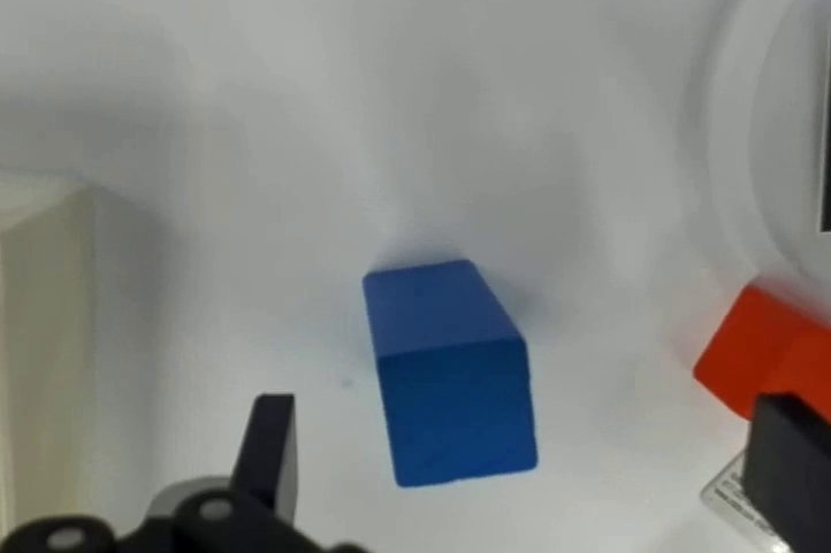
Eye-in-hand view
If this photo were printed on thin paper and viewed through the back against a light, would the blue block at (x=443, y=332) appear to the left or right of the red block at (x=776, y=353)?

right

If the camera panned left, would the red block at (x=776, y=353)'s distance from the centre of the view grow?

yes

